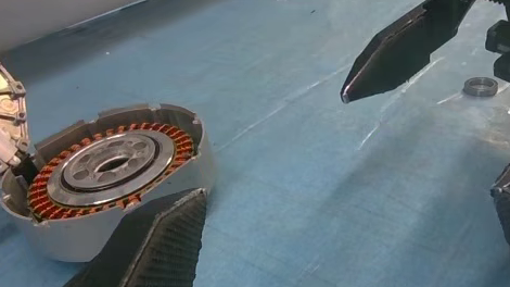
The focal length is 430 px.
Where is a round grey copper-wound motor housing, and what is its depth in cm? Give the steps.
Pixel: (74, 239)
Edges: (19, 227), (201, 121)
Apparent size = sqrt((201 - 19)**2 + (227 - 121)**2) = 211 px
True size ~ 9.0 cm
Depth = focal length * true size / apparent size = 430 * 9.0 / 211 = 18.3 cm
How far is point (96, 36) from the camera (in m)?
0.496
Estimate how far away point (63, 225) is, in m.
0.166
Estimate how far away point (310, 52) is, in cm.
35.4
